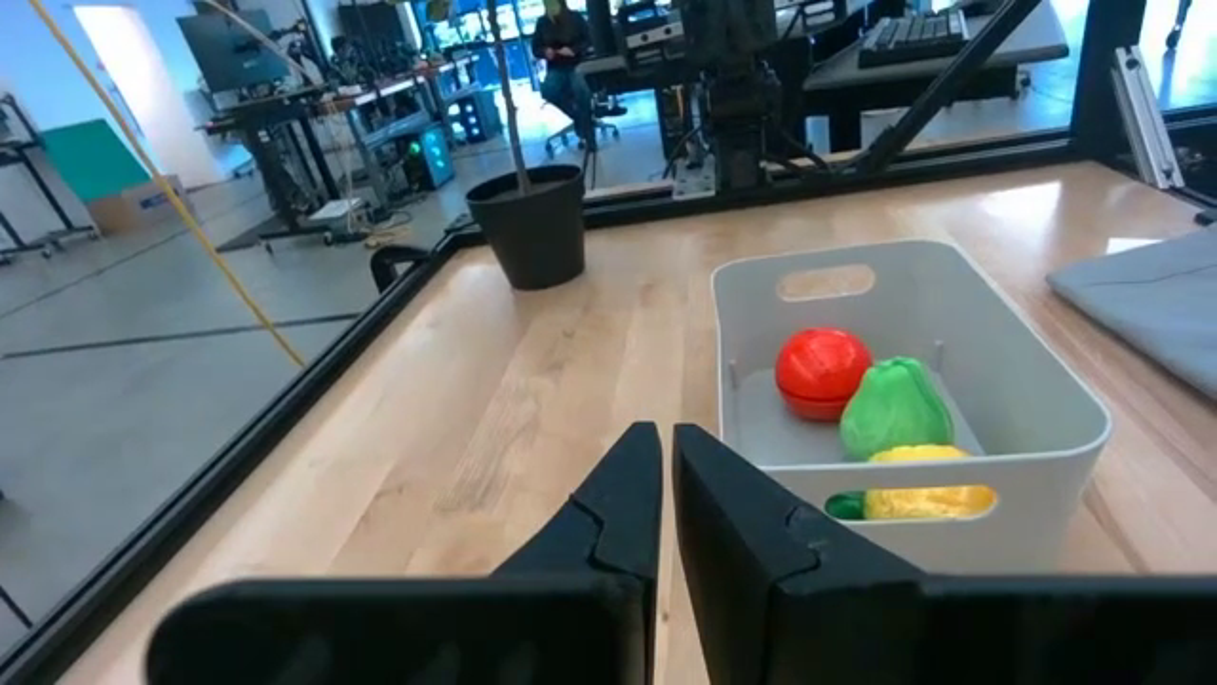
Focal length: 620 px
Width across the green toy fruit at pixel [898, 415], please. Approximately 0.04 m
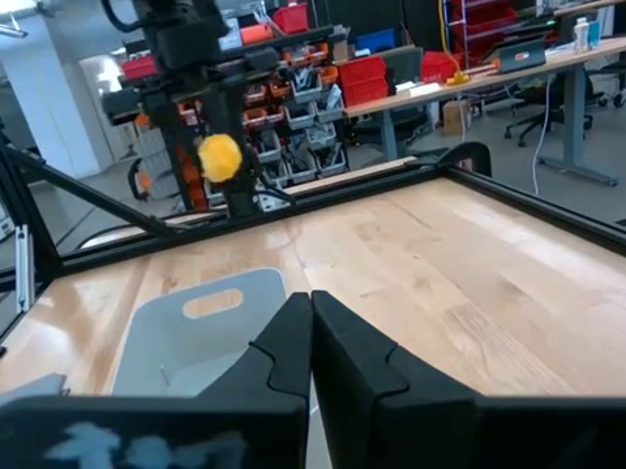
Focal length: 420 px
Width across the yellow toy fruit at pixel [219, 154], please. Approximately 0.04 m
